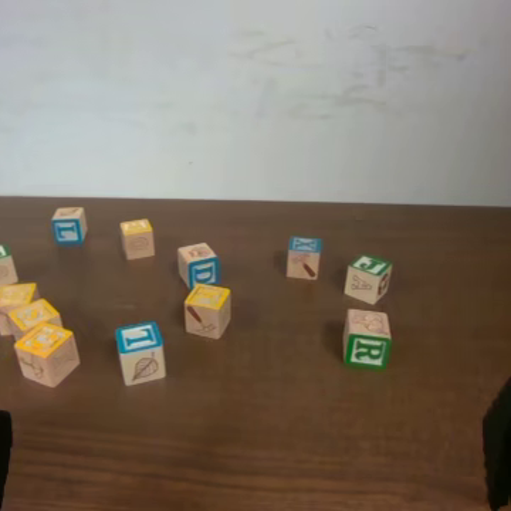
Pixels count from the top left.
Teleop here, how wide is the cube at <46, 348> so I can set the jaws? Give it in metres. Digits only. 0.046
